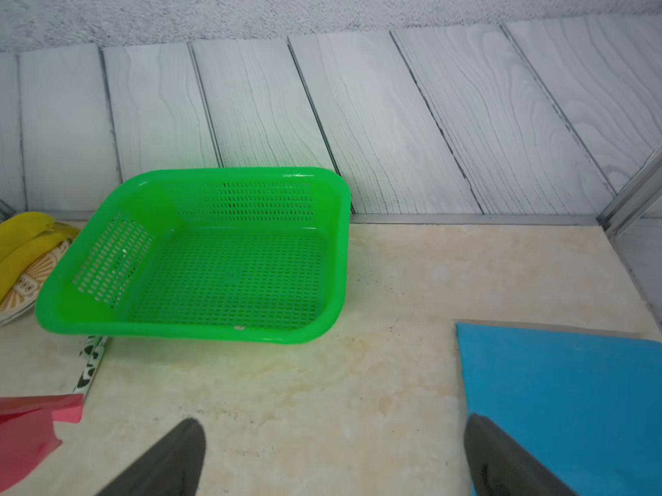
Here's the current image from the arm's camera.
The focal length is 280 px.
Euclidean distance to the blue cloth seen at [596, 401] from fingertips (centimeters): 36.1
jaw tip to the bright green basket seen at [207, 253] distance (centimeters): 43.8
